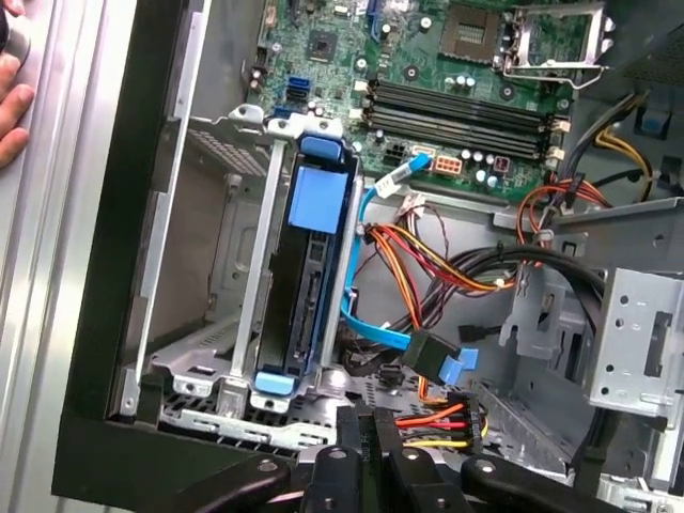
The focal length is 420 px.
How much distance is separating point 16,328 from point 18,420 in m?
0.077

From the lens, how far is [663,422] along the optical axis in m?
0.183

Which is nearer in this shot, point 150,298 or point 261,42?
point 150,298

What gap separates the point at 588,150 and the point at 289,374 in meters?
0.295

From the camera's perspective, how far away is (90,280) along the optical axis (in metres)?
0.170

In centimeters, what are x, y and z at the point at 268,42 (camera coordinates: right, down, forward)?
(-5.6, -16.9, 32.3)

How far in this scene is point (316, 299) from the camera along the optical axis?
193 millimetres

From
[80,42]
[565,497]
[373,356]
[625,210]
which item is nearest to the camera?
[565,497]

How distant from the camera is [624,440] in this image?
7.84 inches

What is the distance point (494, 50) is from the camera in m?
0.320

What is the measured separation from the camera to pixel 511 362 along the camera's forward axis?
341 millimetres

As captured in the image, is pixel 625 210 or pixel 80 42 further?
pixel 80 42

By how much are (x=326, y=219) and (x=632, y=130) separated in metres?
0.289

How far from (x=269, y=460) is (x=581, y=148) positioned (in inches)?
12.40

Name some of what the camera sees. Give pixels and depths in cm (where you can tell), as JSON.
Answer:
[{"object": "blue cable", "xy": [376, 335]}, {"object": "orange wires", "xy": [428, 258]}, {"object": "drive cage", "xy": [241, 322]}, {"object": "disk", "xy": [311, 280], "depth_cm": 19.1}]

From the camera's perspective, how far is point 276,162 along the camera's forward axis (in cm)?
18.9

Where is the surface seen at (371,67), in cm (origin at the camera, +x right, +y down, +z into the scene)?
(2.3, -14.9, 32.3)

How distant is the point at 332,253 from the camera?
0.192 metres
